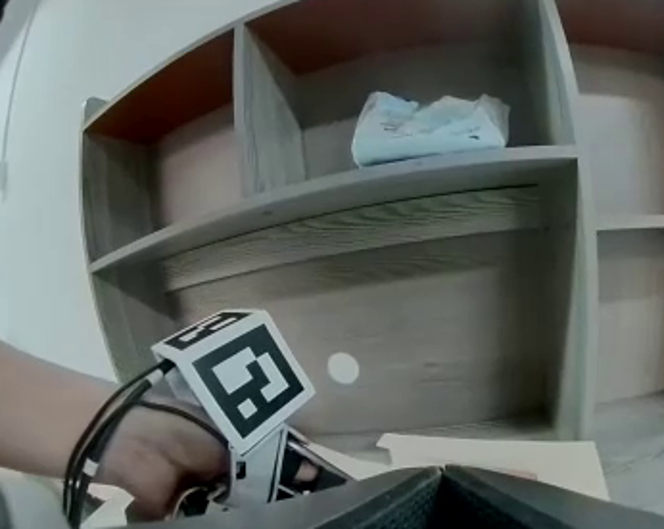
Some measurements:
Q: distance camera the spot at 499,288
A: Close to 0.331m.
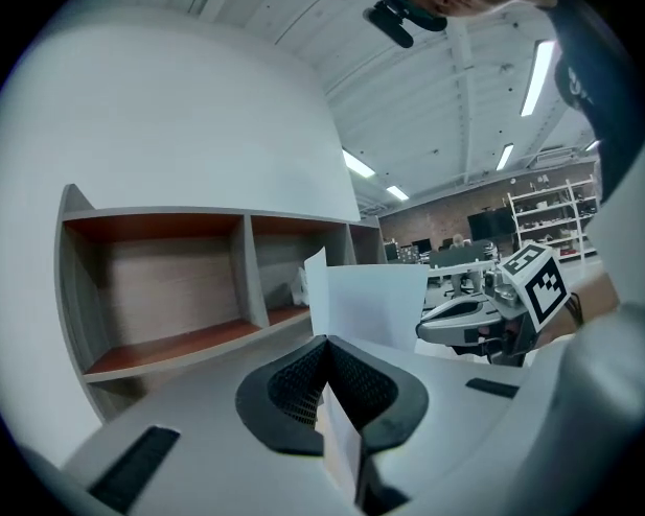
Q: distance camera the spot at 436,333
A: Close to 0.153m.
